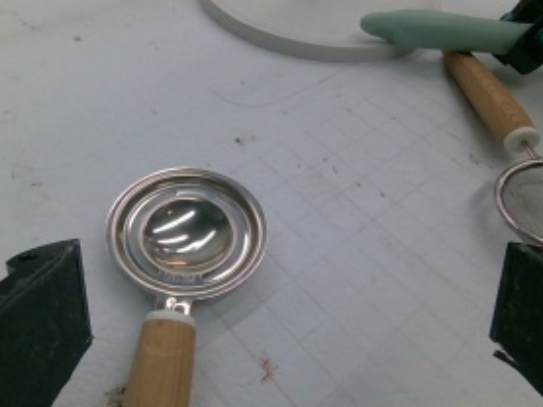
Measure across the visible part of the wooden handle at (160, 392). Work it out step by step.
True span ~ 2.2 cm
Edge pixels: (127, 388), (190, 396)
Span in the image = sqrt((190 - 127)**2 + (396 - 388)**2) = 64 px
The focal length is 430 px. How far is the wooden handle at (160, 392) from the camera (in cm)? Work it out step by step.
Distance from the camera = focal length * true span / span in the image = 430 * 2.2 / 64 = 14.8 cm
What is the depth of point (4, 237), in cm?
20.3
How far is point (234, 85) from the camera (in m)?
0.29
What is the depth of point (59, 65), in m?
0.29
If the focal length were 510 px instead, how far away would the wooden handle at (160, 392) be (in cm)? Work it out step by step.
Distance from the camera = focal length * true span / span in the image = 510 * 2.2 / 64 = 17.5 cm
